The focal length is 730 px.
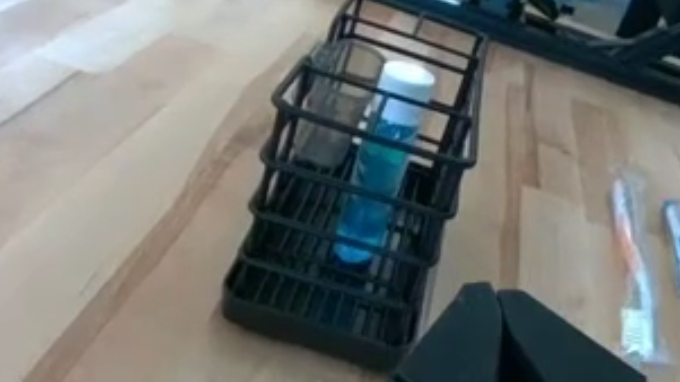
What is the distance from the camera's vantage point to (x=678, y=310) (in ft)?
1.32

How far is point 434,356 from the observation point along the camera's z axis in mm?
80

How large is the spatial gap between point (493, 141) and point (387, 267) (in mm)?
209

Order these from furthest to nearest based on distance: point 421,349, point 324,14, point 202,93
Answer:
point 324,14 > point 202,93 > point 421,349

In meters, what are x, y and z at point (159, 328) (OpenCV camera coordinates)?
(-0.074, 0.057, 0.315)

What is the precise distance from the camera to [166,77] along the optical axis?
19.32 inches

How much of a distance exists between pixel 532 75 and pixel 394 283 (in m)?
0.39

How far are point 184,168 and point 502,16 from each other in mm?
427

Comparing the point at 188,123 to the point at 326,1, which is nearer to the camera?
the point at 188,123

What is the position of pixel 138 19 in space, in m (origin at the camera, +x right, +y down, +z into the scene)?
(-0.144, -0.125, 0.555)

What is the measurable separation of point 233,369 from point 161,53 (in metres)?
0.28

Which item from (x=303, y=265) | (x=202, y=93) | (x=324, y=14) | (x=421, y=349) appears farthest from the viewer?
(x=324, y=14)

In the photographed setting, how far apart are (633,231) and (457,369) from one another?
0.43m

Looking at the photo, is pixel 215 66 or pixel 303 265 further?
pixel 215 66

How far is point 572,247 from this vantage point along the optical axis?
0.43m

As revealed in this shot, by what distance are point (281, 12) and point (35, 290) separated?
381 millimetres

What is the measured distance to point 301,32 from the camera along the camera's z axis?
0.61 m

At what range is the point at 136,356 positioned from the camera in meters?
0.30

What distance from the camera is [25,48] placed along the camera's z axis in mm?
477

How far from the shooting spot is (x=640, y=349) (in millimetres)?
366

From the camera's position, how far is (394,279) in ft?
1.14

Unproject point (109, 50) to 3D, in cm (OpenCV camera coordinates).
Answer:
(-14.9, -9.2, 50.1)

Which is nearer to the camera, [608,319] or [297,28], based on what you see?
[608,319]
